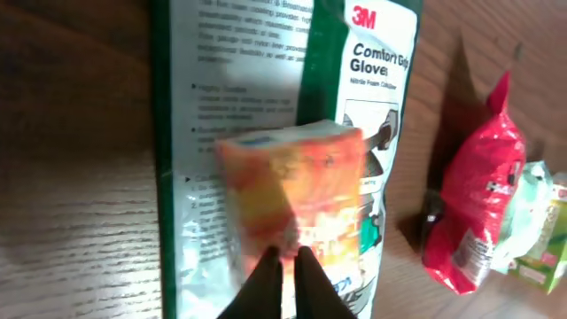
Q1. Quick one: the surface at (368, 290) or the surface at (108, 307), which is farther out from the camera? Tell me briefly.
A1. The surface at (368, 290) is further.

Q2. closer one? the surface at (496, 72) / the surface at (475, 283)
Tell me briefly.
A2. The surface at (475, 283).

Q3. camera to the surface at (553, 241) distance pls
Tell me briefly.
A3. The camera is 0.317 metres from the surface at (553, 241).

Q4. Given the surface at (509, 171) and the surface at (322, 185), return the one farther from the camera. Tell me briefly.
A4. Looks like the surface at (509, 171).

